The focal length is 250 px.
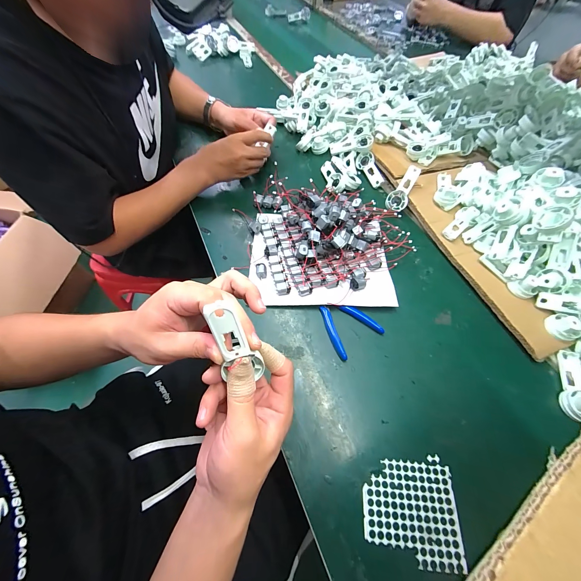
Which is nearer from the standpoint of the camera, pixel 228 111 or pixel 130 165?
pixel 130 165

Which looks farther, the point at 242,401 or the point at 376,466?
the point at 376,466

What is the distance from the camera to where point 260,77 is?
0.82 metres

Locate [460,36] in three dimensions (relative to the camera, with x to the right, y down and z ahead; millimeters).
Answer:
(686, -1021, 1015)

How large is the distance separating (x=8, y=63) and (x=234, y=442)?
1.664 ft

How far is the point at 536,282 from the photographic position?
390 millimetres

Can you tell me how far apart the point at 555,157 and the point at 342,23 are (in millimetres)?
1139

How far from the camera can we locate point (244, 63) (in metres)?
0.83

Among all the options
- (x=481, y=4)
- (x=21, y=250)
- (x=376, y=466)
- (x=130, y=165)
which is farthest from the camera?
(x=481, y=4)

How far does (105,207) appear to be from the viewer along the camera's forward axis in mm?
421

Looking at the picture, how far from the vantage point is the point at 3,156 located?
0.35m

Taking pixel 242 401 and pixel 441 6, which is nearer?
pixel 242 401

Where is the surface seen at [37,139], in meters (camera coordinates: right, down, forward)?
(-0.347, -0.207, 0.346)

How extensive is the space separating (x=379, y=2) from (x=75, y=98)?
1559 millimetres

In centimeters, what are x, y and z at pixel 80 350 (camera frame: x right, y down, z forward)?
(-23.6, 6.8, 28.4)

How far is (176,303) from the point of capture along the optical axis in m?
0.23

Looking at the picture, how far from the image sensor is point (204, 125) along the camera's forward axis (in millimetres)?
654

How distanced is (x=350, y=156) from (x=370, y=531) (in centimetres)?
63.7

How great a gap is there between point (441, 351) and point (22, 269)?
1.34 m

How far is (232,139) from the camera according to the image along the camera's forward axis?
462mm

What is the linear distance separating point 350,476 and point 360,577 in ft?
0.28

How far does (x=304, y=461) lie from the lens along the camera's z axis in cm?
31.2

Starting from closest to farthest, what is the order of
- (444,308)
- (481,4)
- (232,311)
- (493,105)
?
(232,311), (444,308), (493,105), (481,4)
